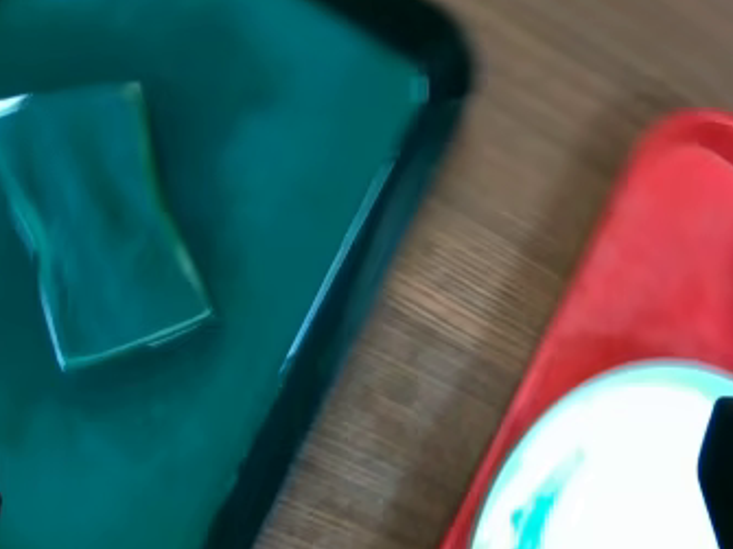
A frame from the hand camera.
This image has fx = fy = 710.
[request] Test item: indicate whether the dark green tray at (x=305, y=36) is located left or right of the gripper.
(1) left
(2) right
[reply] 1
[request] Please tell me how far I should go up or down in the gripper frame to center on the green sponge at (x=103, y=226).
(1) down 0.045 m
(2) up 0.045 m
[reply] 1
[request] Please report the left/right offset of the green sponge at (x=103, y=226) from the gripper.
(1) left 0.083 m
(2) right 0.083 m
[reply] 1
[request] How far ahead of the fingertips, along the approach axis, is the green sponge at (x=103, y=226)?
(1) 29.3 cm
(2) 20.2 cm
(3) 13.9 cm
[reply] 3
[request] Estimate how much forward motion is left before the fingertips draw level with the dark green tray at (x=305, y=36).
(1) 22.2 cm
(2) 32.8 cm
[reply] 1
